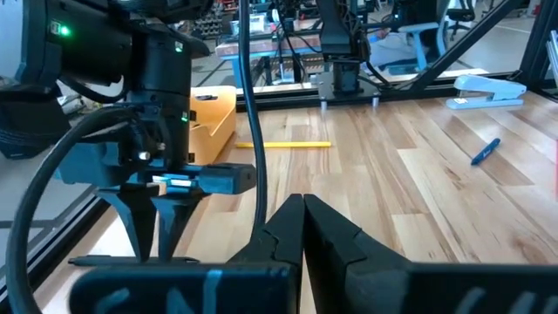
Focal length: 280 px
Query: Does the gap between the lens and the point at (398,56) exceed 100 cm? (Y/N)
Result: N
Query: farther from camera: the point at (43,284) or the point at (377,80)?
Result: The point at (377,80)
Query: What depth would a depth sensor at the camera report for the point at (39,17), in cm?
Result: 15.0 cm
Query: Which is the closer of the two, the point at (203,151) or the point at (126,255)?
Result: The point at (126,255)
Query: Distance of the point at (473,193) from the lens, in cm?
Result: 33.1 cm
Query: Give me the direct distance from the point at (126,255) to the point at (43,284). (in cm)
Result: 8.0 cm
